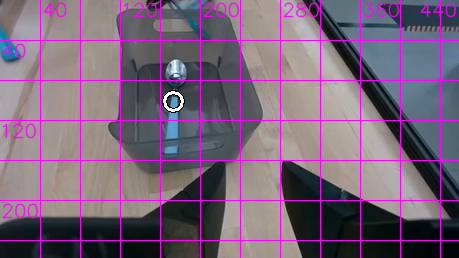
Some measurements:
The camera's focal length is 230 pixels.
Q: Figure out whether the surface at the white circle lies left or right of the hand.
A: Left
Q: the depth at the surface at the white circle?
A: Approximately 30.5 cm
